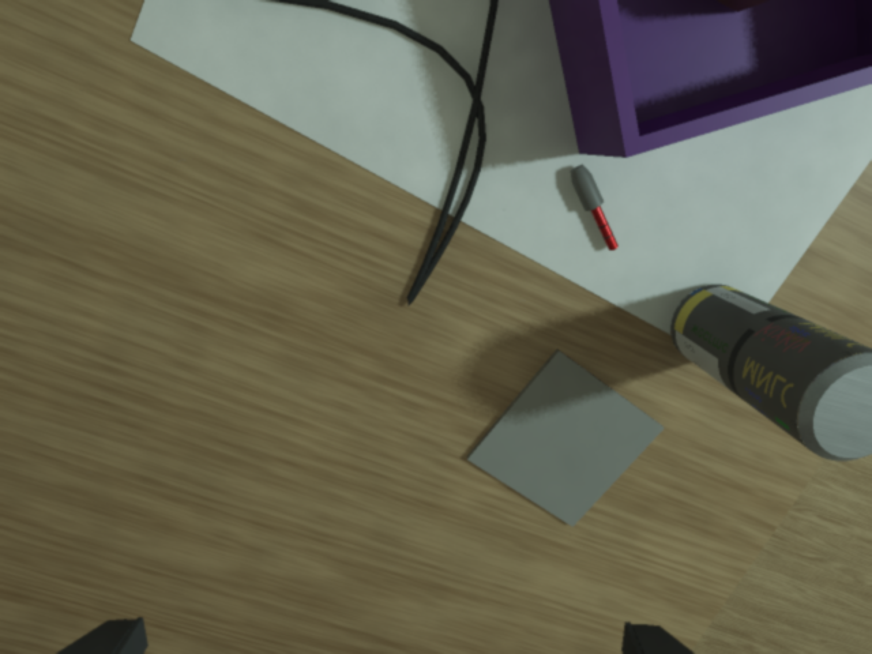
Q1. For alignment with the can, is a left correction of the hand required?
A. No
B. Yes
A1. A.

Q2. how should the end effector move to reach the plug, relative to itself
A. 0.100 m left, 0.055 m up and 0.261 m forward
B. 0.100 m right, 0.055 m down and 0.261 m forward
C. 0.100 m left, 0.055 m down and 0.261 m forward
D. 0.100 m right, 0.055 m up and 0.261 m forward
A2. D.

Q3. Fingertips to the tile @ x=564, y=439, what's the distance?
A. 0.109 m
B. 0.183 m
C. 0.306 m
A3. C.

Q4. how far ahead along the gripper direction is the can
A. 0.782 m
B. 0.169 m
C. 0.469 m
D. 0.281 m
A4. B.

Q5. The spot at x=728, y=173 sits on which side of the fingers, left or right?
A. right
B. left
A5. A.

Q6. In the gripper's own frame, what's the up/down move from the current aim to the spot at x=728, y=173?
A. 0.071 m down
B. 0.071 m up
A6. B.

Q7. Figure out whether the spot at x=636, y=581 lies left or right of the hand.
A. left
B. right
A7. B.

